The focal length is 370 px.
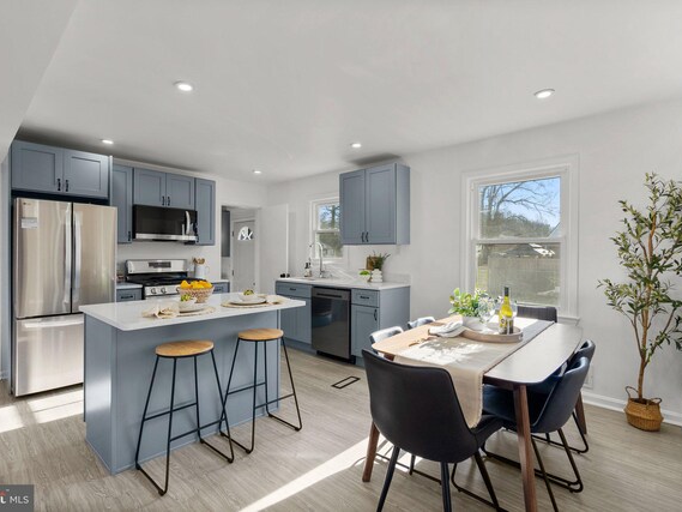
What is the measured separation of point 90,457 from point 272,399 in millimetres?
1276

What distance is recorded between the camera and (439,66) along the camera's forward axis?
246 centimetres

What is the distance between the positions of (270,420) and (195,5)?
2.81 meters

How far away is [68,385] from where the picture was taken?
3591 millimetres

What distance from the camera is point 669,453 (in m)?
2.52

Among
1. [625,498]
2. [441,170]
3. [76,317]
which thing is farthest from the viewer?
[441,170]

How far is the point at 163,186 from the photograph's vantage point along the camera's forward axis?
4700mm

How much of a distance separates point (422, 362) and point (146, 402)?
171 cm

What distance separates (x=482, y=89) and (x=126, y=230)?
4068 millimetres

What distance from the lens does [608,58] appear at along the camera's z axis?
237 cm

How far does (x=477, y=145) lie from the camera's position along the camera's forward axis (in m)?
4.04

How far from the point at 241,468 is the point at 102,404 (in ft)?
3.18

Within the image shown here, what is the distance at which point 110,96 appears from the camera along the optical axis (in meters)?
2.86

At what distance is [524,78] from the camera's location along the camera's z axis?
2.63m

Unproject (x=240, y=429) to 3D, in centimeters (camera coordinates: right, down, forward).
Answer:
(-77, 132, 281)

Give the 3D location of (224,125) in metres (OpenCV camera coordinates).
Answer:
(-1.12, -1.26, 3.55)

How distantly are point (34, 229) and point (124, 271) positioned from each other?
142 cm

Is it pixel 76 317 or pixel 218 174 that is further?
pixel 218 174

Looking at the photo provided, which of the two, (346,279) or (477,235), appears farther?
(346,279)

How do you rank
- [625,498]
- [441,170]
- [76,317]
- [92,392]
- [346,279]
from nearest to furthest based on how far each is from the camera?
[625,498] < [92,392] < [76,317] < [441,170] < [346,279]

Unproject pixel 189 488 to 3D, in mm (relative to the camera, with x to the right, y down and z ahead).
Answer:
(-863, 1325, 2103)

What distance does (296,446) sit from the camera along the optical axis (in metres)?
2.57
